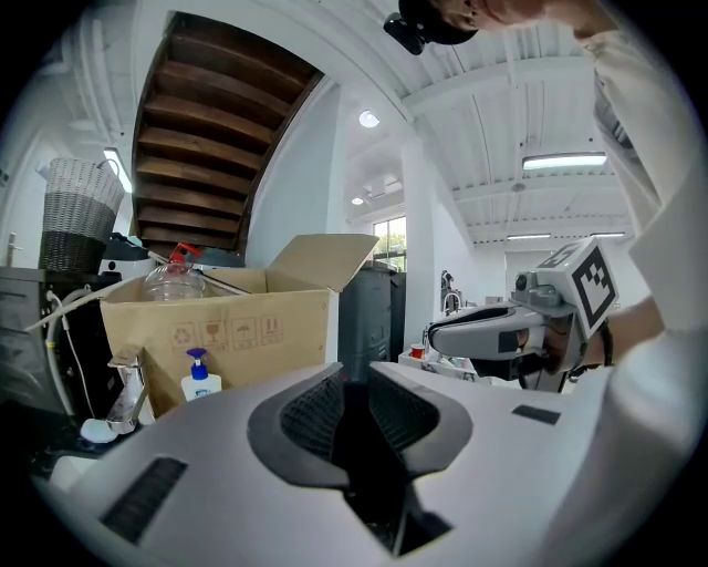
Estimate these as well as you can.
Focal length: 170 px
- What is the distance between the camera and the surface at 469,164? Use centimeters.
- About 179.9 centimeters.
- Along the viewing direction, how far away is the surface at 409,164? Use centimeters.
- Roughly 137.0 centimeters from the viewpoint.
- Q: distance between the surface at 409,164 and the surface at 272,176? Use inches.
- roughly 55.4 inches
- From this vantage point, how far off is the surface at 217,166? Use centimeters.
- Around 109.7 centimeters.
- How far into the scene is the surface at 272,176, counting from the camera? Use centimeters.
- I'd say 148.8 centimeters.
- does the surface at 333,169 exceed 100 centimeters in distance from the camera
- No.
